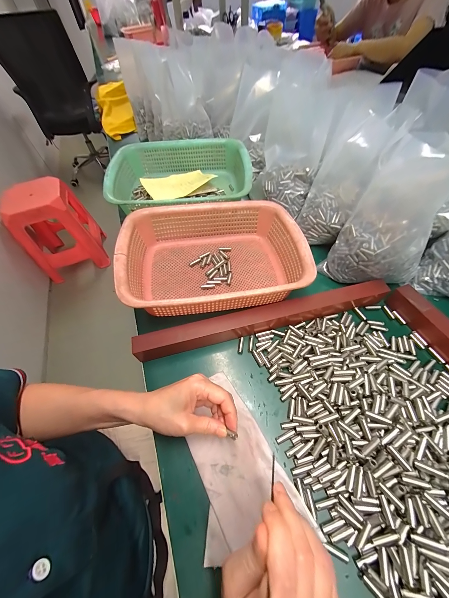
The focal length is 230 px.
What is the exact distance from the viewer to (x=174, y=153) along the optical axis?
21.64 inches

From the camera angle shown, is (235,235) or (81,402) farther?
(235,235)

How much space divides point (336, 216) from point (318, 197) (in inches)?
2.06

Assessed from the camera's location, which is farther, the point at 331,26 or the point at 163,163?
the point at 331,26

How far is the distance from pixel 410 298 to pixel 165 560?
518 millimetres

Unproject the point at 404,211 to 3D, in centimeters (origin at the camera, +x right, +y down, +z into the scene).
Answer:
(30.3, -14.7, 38.2)

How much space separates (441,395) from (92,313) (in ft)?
5.325

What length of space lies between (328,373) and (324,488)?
0.122 meters

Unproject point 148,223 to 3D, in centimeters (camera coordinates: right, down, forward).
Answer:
(-14.2, -14.1, 42.4)

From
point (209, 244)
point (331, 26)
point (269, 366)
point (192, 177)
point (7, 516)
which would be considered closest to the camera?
point (7, 516)

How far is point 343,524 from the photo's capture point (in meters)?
0.230

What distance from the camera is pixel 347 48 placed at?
3.052 feet

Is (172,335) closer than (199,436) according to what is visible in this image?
No

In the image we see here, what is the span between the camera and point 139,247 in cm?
41.3

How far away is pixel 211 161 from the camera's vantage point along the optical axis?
0.571 m

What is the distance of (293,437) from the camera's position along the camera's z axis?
10.84 inches

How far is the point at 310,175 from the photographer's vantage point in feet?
1.458

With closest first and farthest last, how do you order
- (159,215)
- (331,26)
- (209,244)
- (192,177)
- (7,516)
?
(7,516)
(159,215)
(209,244)
(192,177)
(331,26)

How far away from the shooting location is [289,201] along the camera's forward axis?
46.5 centimetres

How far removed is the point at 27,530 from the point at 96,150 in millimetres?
2462

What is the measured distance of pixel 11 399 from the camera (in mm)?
257

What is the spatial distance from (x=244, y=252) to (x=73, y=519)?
41.5 cm

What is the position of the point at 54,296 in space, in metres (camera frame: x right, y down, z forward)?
(-1.029, -0.018, 1.375)
